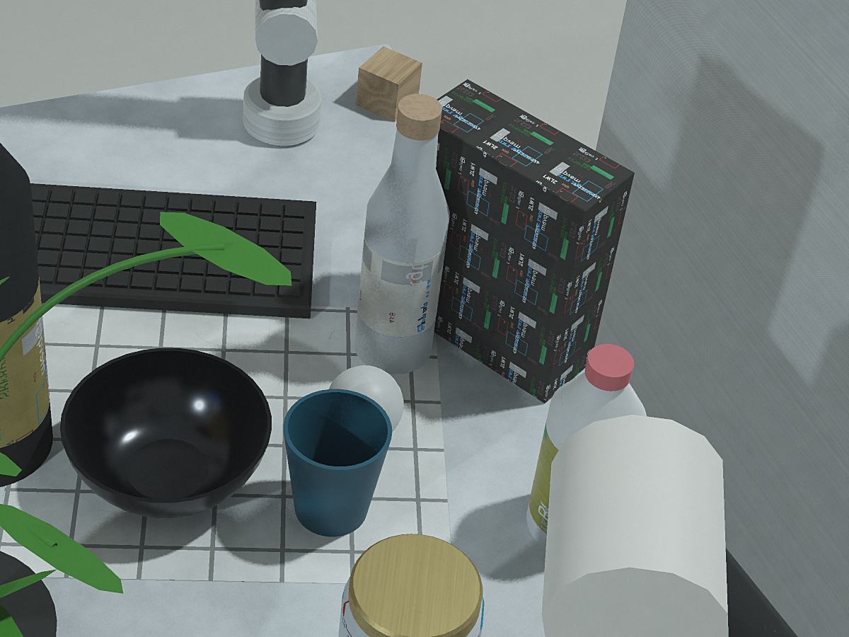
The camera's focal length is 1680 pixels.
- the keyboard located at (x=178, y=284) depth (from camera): 131.3 cm.
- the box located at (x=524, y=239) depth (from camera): 119.8 cm.
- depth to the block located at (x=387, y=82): 148.8 cm.
